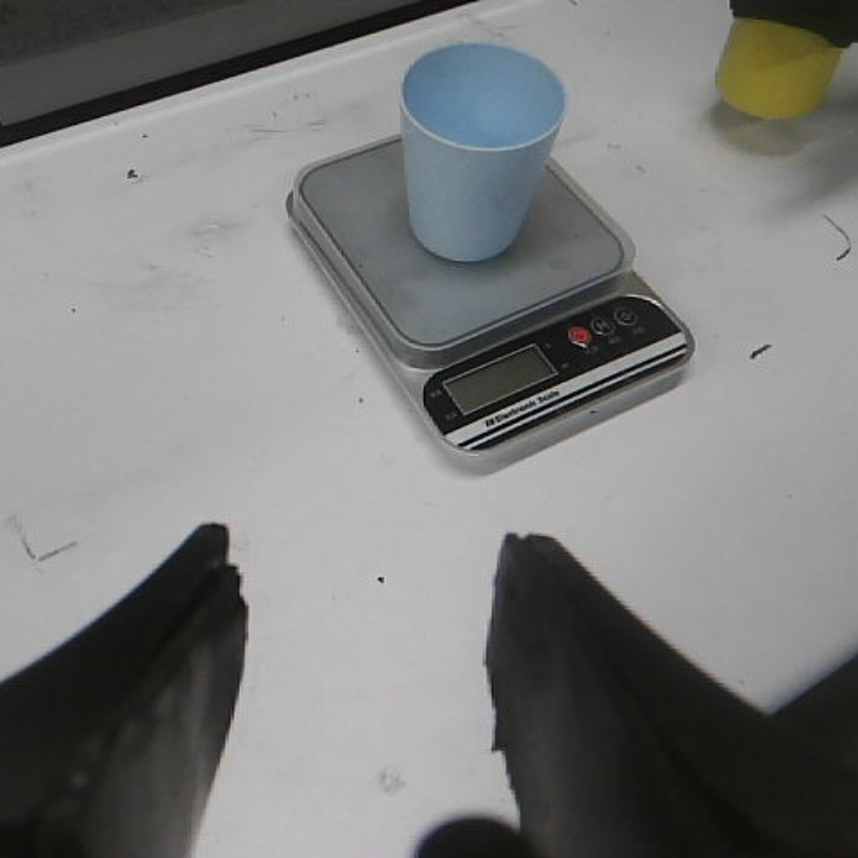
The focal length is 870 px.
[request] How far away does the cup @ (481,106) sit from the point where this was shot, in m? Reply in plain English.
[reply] The cup @ (481,106) is at a depth of 0.433 meters.
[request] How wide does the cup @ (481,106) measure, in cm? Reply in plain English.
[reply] For the cup @ (481,106), the width is 6.6 centimeters.
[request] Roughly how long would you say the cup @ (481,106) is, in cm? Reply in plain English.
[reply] The true length of the cup @ (481,106), not its pixel size, is 10.1 centimeters.
